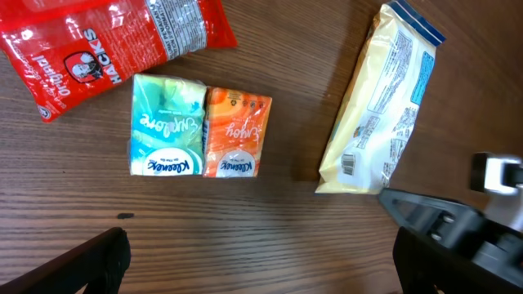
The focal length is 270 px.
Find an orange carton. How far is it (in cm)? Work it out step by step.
Position in the image: (237, 118)
Opposite edges: (229, 177), (240, 91)
Apparent size = √((240 - 229)² + (177 - 91)²) = 87 px
Physical size ≈ 7.3 cm
Depth = focal length · physical size / apparent size = 270 · 7.3 / 87 = 22.7 cm
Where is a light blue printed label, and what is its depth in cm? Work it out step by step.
Position in the image: (427, 60)
Opposite edges: (416, 103), (429, 55)
Apparent size = √((429 - 416)² + (103 - 55)²) = 50 px
Physical size ≈ 5.8 cm
Depth = focal length · physical size / apparent size = 270 · 5.8 / 50 = 31.3 cm
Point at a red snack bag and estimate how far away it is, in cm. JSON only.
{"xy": [78, 43], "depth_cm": 14.7}
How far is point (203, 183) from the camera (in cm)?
25.1
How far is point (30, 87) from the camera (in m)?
0.146
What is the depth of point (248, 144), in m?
0.229
